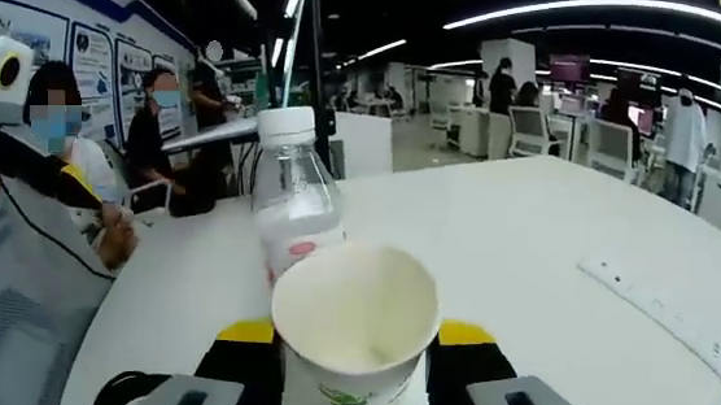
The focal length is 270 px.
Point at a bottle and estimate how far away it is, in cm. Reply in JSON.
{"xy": [296, 200], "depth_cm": 14.4}
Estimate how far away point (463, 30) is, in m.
4.548
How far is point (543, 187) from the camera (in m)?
0.499
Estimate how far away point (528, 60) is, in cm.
415.1
